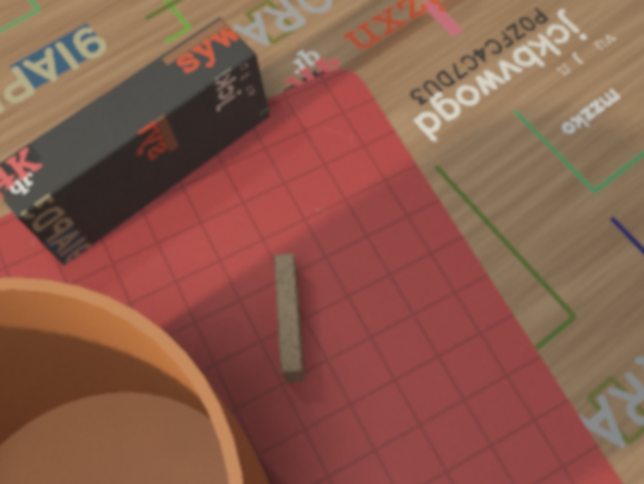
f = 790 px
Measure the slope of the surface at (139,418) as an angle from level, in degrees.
Roughly 0°
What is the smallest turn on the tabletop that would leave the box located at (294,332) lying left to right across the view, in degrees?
Roughly 85°
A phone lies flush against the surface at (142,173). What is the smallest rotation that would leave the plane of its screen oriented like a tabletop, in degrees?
Roughly 90°
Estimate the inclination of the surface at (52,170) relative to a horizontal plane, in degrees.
Roughly 0°
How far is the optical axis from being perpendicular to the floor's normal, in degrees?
Roughly 67°
